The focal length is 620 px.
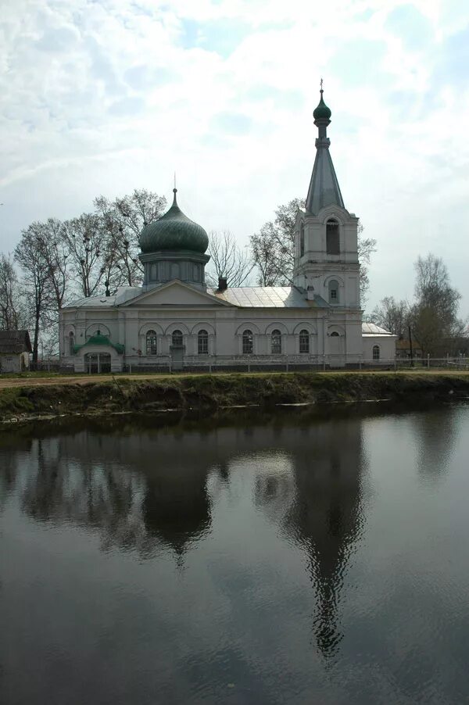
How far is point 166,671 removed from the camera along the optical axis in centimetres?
748

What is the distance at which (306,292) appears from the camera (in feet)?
149

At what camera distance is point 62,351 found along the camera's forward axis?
43000 mm

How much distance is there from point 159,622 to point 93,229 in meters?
44.9

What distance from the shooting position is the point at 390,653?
25.6 ft

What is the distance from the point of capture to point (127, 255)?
5144 centimetres

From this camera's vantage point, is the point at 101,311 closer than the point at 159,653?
No

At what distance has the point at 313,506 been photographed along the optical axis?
14.1 meters

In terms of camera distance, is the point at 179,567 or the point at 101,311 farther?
the point at 101,311

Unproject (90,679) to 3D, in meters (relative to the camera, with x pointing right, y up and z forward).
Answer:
(-1.70, -3.85, 7.32)

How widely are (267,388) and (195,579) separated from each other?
2386 cm

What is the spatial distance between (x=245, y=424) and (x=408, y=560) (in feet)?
52.8

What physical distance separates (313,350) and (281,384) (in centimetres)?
1054

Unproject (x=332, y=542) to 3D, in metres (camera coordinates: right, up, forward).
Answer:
(1.84, -3.56, 11.66)

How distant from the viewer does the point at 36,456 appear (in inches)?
776

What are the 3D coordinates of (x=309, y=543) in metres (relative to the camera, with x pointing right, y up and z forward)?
(1.40, -3.58, 11.66)

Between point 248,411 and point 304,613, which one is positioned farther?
point 248,411

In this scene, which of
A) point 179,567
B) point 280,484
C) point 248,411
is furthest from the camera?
point 248,411

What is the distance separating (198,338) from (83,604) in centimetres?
3357

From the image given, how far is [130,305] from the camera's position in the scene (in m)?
41.2

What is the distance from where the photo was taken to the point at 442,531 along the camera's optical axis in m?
12.1

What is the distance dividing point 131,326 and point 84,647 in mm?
34322

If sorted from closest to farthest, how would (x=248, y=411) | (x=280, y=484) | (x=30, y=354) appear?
(x=280, y=484) → (x=248, y=411) → (x=30, y=354)
